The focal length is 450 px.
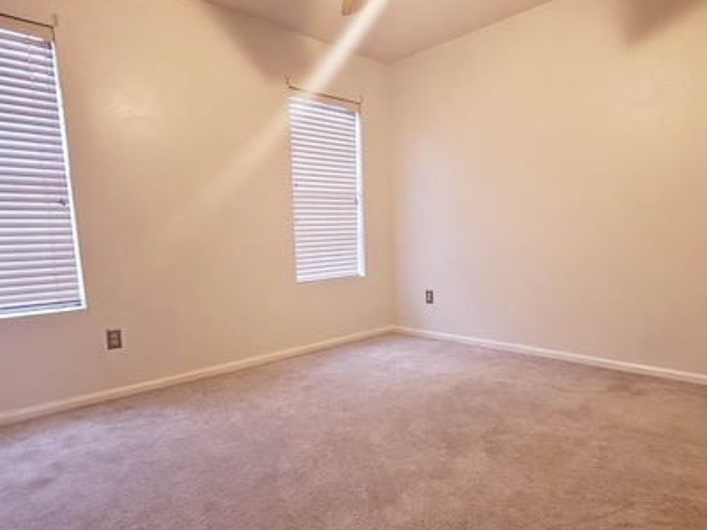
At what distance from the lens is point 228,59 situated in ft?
10.7

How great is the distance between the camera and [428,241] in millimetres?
4112

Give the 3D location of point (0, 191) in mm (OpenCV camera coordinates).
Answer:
(-1829, -362, 2395)

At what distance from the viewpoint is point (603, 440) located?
6.47 ft

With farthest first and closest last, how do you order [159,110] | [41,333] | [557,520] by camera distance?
[159,110] > [41,333] > [557,520]

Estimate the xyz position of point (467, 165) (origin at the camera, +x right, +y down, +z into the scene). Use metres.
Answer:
(0.94, -0.79, 3.82)

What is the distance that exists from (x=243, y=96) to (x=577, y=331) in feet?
9.58

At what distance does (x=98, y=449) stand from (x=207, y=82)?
2365 millimetres

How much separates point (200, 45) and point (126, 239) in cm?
137

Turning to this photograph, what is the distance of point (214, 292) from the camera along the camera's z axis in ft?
10.4

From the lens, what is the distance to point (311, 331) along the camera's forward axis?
12.4ft

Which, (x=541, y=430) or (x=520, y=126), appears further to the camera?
(x=520, y=126)

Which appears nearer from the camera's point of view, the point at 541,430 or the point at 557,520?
the point at 557,520

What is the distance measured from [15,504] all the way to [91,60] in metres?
2.31

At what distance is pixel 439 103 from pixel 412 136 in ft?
1.18

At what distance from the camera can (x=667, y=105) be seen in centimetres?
284

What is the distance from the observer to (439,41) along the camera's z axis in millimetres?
3911

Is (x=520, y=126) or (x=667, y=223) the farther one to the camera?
(x=520, y=126)

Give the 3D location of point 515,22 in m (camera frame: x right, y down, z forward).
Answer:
(1.17, -1.73, 3.50)

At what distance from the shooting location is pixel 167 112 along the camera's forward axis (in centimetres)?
298

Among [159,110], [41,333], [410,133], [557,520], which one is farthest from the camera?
[410,133]

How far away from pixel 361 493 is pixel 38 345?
2.02 metres

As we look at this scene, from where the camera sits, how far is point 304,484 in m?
1.67
